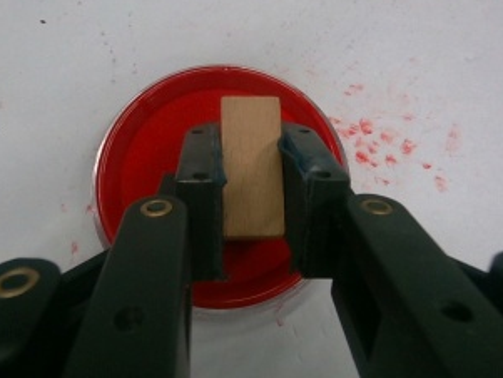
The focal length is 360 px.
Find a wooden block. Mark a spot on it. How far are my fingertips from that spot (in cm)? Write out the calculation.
Where the fingertips would meet: pixel (245, 161), depth: about 10.8 cm
Wooden block: pixel (254, 221), depth: about 9.6 cm
Forward = object depth - fingertip depth = 9.6 - 10.8 = -1.2 cm
Right of the fingertips: about 0.2 cm
Down from the fingertips: about 1.6 cm
Total distance = sqrt(forward^2 + right^2 + down^2) = sqrt((-1.2)^2 + 0.2^2 + 1.6^2) = 2.0 cm
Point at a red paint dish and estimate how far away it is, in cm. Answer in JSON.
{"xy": [176, 106], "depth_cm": 11.9}
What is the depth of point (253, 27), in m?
0.140
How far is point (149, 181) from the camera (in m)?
0.113
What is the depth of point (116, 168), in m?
0.113
